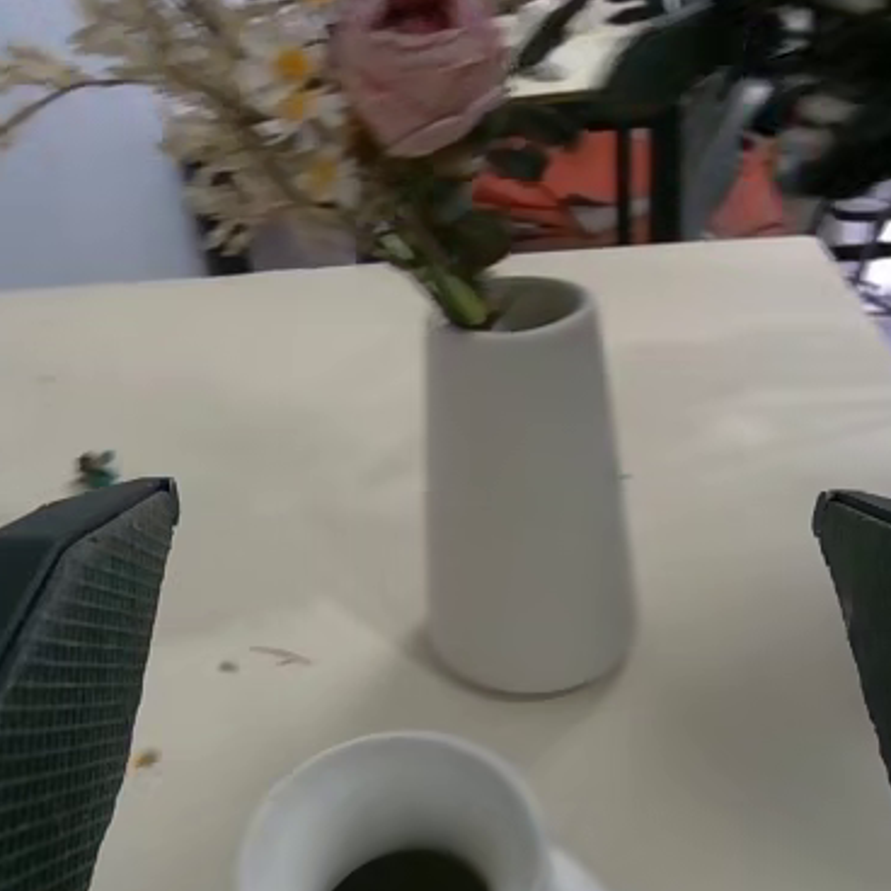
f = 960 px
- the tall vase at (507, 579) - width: 68 millimeters
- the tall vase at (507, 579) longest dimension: 152 millimeters
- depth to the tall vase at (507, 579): 342 millimeters
